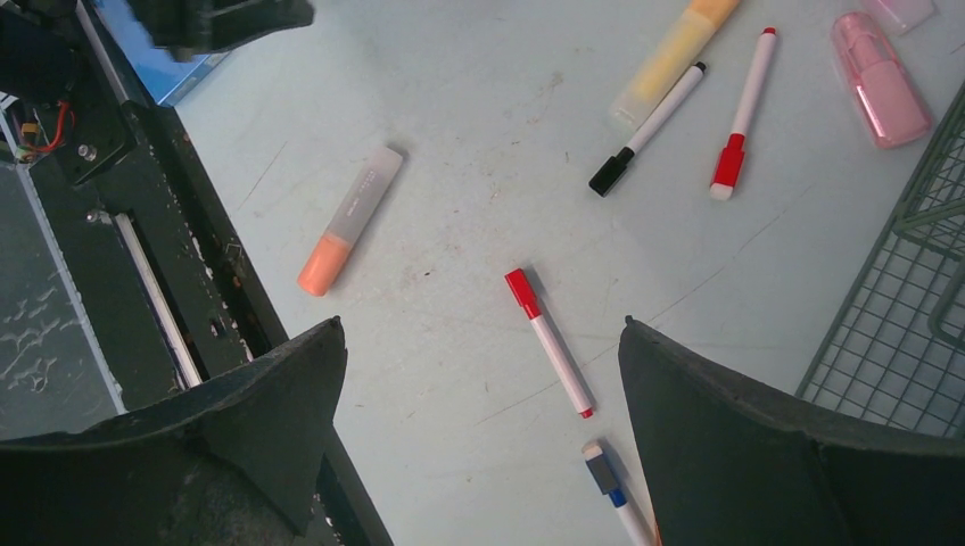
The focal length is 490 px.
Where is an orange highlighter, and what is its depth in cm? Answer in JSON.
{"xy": [356, 209], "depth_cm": 34.9}
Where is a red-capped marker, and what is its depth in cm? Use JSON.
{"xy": [517, 281], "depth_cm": 32.0}
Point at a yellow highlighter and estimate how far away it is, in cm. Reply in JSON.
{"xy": [665, 57], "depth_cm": 31.0}
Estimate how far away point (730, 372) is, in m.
0.102
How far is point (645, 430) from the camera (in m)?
0.123
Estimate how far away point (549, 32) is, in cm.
34.2
